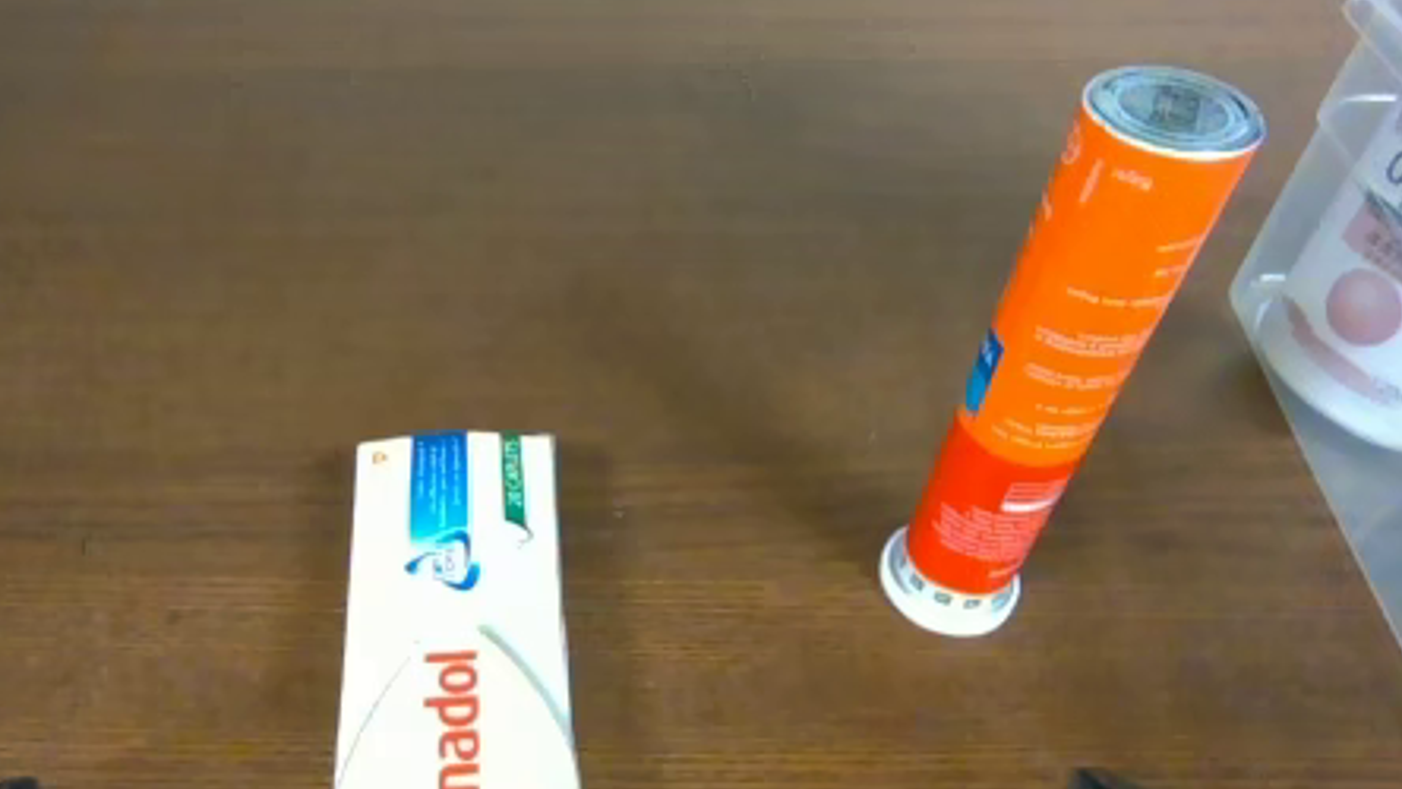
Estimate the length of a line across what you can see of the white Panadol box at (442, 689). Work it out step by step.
Physical span ≈ 4.8 cm
Edges: (342, 695), (566, 683)
Span in the image = sqrt((566 - 342)^2 + (695 - 683)^2) = 224 px
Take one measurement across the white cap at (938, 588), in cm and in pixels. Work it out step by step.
Physical span ≈ 3.2 cm
Edges: (881, 563), (1003, 617)
Span in the image = sqrt((1003 - 881)^2 + (617 - 563)^2) = 133 px
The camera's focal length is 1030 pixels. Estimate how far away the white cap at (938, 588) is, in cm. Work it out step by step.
Distance from the camera = focal length * physical span / span in the image = 1030 * 3.2 / 133 = 24.8 cm
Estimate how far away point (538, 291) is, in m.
0.353
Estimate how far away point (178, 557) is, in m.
0.279
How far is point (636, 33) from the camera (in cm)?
47.8
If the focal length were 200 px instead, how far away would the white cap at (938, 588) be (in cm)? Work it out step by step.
Distance from the camera = focal length * physical span / span in the image = 200 * 3.2 / 133 = 4.8 cm
